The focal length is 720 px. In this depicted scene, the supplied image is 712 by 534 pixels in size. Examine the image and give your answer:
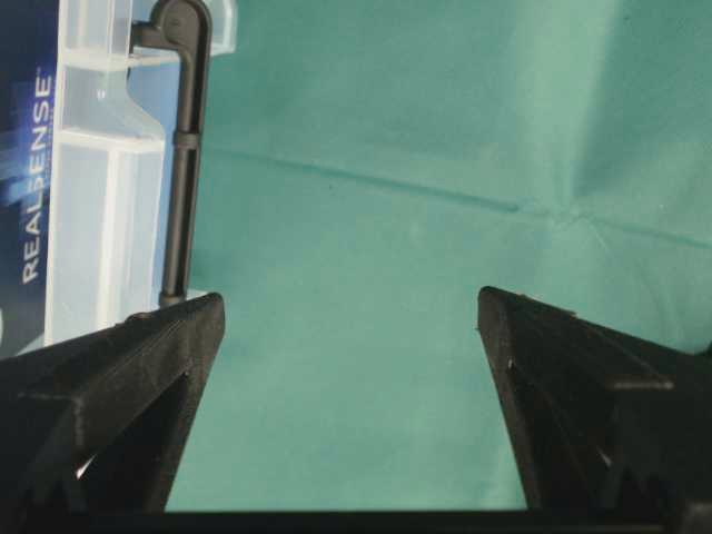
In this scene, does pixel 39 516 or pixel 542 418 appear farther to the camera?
pixel 542 418

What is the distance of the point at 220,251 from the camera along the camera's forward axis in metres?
0.369

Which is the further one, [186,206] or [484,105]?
[484,105]

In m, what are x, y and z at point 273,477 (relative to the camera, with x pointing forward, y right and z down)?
(0.403, -0.044, 0.113)

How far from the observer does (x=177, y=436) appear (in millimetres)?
135

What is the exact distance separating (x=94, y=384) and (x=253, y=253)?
0.271 meters

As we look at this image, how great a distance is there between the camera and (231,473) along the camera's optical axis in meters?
0.404

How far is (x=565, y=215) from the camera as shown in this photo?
35.3 cm

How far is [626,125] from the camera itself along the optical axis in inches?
13.35

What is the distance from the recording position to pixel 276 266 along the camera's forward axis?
36.9cm

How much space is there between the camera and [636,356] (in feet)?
0.343

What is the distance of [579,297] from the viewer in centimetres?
36.5

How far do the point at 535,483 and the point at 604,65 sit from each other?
25.9 cm

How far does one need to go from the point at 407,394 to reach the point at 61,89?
25.2 centimetres

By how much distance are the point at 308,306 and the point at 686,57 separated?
21.4cm

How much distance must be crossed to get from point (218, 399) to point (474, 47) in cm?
22.3

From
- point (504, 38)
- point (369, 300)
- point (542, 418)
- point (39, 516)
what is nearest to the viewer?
point (39, 516)

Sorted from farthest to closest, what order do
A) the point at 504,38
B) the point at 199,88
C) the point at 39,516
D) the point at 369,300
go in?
the point at 369,300 > the point at 504,38 > the point at 199,88 > the point at 39,516

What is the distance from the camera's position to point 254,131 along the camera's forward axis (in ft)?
1.150

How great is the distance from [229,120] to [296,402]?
0.497 feet

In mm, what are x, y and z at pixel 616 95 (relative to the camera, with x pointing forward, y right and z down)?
(335, 122, -84)

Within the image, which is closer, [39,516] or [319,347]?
[39,516]

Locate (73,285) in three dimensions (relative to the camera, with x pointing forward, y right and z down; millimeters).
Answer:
(198, -76, 3)
